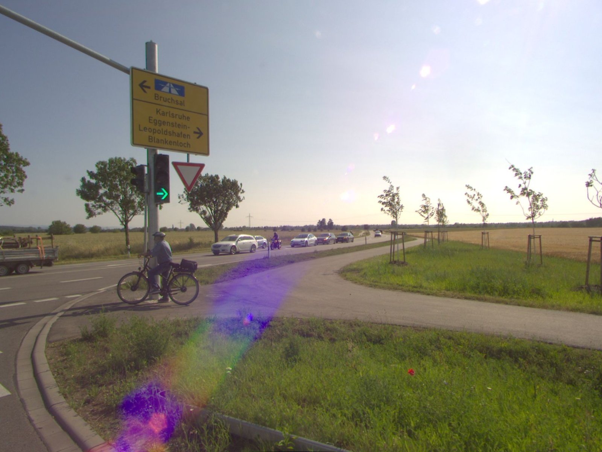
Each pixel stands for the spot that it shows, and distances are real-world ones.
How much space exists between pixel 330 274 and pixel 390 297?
606cm

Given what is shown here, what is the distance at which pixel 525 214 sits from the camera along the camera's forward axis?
21.8 m

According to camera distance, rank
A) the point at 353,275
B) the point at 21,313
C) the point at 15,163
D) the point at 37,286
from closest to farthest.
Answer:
the point at 21,313 → the point at 37,286 → the point at 353,275 → the point at 15,163

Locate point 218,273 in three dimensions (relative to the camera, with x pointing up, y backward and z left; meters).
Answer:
(-1.89, -15.17, 3.43)

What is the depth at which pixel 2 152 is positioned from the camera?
88.6 feet

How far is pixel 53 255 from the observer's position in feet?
56.3

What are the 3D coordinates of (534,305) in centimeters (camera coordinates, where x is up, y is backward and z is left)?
(-193, -939, -591)

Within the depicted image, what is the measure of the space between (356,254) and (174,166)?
21.1m

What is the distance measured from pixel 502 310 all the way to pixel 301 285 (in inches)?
237

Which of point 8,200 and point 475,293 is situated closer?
point 475,293

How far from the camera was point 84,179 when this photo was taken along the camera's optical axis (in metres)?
35.0

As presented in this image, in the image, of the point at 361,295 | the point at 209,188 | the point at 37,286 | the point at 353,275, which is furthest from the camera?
the point at 209,188

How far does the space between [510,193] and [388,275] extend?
1262 centimetres

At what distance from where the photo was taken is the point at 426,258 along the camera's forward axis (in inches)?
992

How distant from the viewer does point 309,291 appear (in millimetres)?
11046

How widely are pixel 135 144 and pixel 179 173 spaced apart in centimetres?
122

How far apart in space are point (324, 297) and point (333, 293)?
0.70m

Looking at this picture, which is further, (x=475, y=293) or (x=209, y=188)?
(x=209, y=188)

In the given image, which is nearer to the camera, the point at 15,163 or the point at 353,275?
the point at 353,275

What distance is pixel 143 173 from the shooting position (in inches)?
1489

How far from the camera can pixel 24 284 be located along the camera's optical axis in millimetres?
12031

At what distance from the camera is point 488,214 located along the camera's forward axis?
1434 inches

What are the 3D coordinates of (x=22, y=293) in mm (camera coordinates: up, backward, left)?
(-1776, -10030, 7685)
